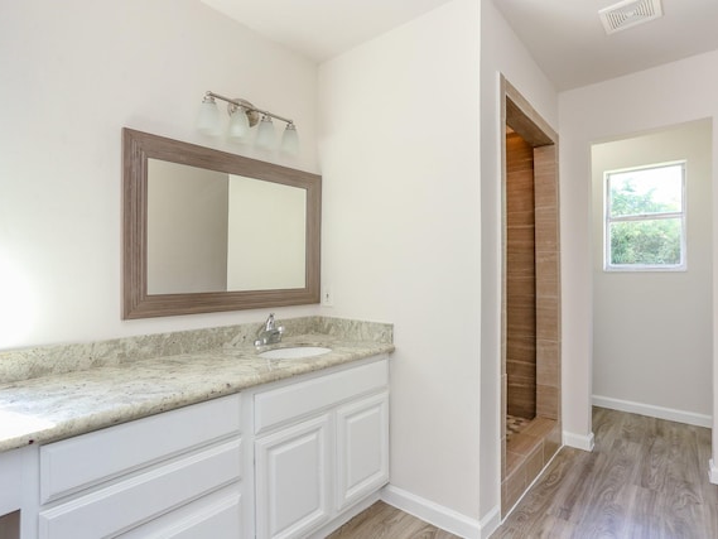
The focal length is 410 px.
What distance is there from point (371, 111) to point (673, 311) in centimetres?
294

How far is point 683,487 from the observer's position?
2.25 metres

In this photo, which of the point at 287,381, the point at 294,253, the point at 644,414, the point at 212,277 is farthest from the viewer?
the point at 644,414

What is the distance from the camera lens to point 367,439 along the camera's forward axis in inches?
79.0

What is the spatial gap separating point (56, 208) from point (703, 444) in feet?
13.2

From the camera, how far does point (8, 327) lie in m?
1.44

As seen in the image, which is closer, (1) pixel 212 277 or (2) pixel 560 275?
(1) pixel 212 277

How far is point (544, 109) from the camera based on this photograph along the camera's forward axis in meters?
2.61

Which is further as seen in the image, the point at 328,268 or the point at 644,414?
the point at 644,414

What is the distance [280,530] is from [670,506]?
1993mm

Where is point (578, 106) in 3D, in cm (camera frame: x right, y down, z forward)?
(154, -114, 282)

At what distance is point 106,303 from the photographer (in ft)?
5.49

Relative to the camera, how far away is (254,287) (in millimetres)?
2186

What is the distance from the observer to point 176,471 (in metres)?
1.29

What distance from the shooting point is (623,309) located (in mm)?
3488

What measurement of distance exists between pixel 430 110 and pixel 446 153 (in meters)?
0.24

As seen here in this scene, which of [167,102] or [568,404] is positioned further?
[568,404]

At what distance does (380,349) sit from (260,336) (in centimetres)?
61

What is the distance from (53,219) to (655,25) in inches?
114

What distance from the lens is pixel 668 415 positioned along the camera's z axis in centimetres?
327

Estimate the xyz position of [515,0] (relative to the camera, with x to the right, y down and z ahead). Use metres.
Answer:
(0.73, -1.26, 1.89)

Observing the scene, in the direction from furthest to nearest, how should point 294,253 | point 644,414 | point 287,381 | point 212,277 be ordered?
point 644,414 → point 294,253 → point 212,277 → point 287,381

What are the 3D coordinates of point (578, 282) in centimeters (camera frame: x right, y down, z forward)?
(151, 9, 277)
